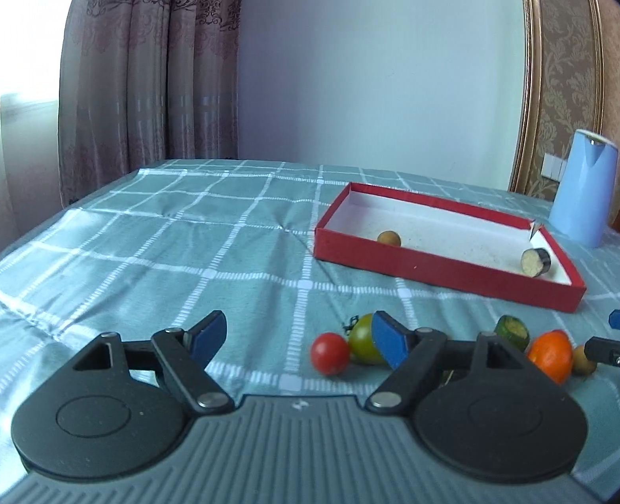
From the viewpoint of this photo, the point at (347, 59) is 101.4cm away.
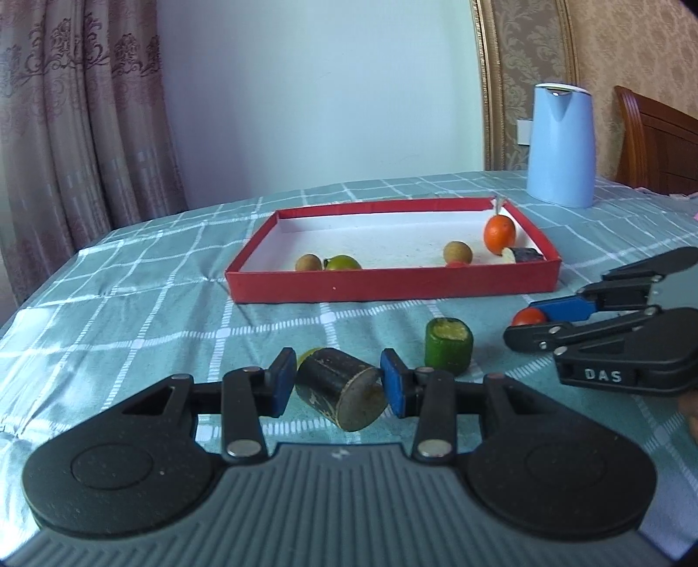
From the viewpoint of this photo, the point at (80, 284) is 38.6cm away.
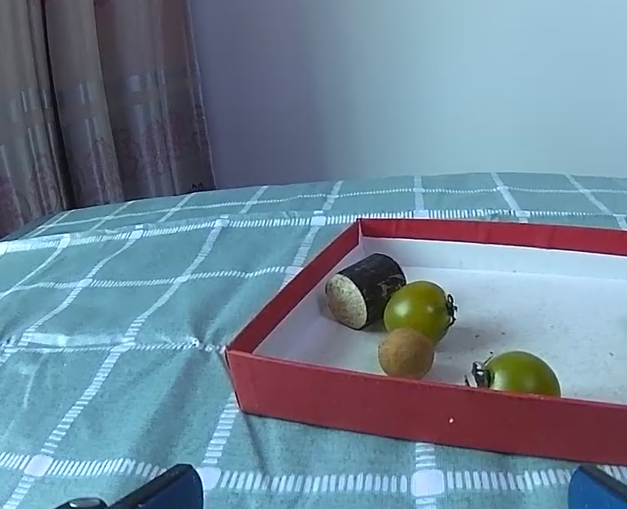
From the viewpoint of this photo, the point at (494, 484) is 19.0cm away.
